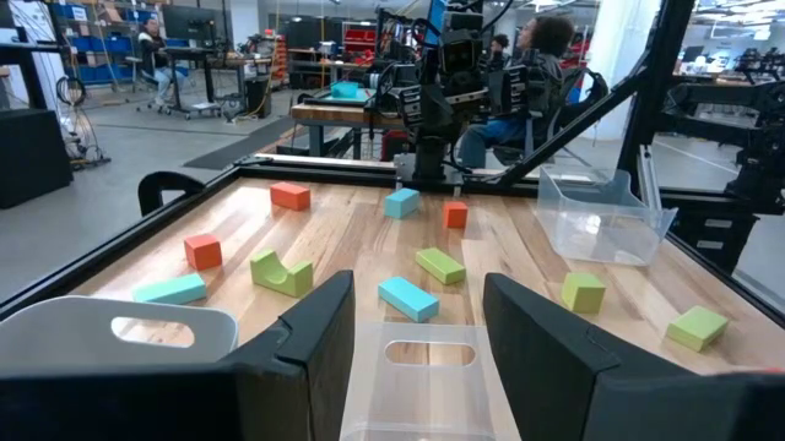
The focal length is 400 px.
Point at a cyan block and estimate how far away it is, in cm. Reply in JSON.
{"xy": [401, 294], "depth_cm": 40.2}
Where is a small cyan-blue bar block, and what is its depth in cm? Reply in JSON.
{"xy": [401, 202], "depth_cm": 61.4}
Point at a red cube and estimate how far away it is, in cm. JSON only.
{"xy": [202, 245], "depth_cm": 44.4}
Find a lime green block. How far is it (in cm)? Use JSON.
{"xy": [699, 326], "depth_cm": 37.6}
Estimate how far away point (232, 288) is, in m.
0.421
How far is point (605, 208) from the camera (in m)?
0.485
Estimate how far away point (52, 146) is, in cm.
295.1
